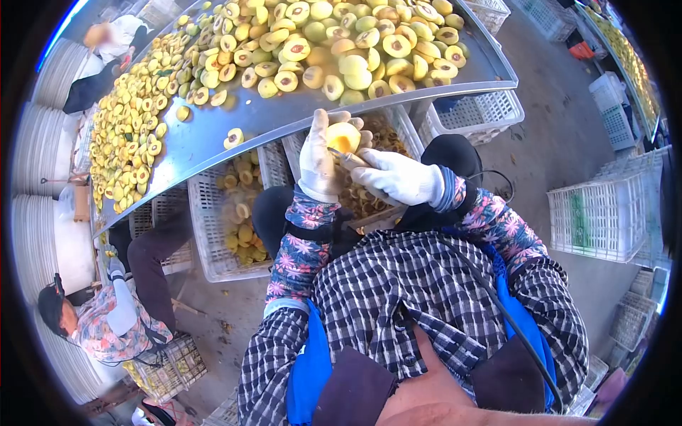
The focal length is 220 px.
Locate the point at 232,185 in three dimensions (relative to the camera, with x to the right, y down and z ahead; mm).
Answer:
(-465, -81, 826)

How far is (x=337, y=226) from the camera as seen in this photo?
37.1 cm

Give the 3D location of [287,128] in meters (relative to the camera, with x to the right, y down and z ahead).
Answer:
(-0.120, -0.160, 0.430)

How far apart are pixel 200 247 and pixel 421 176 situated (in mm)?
748

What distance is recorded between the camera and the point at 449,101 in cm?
69.0

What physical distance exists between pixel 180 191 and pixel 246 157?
507mm

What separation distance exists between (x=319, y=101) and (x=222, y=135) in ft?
0.934

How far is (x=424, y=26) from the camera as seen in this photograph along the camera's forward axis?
364 millimetres

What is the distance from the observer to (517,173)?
27.58 inches

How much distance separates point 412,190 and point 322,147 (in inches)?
5.15

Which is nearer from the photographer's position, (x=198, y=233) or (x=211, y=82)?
(x=211, y=82)

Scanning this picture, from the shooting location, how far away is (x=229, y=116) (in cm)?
51.5

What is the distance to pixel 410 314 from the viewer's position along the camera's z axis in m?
0.196

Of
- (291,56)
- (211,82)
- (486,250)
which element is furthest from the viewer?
(211,82)

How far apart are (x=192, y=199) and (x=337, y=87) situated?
2.110 feet

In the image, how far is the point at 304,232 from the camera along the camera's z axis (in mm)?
327

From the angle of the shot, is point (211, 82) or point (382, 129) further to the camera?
point (382, 129)

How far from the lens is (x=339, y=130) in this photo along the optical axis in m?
0.298

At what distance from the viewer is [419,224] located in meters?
0.471

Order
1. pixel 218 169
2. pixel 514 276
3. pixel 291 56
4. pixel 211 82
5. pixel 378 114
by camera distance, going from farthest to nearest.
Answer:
pixel 218 169, pixel 378 114, pixel 211 82, pixel 291 56, pixel 514 276

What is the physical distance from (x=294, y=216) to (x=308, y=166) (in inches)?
2.98

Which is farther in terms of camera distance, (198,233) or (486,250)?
(198,233)

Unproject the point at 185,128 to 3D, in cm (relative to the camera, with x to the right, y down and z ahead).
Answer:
(-52.3, -24.9, 54.6)
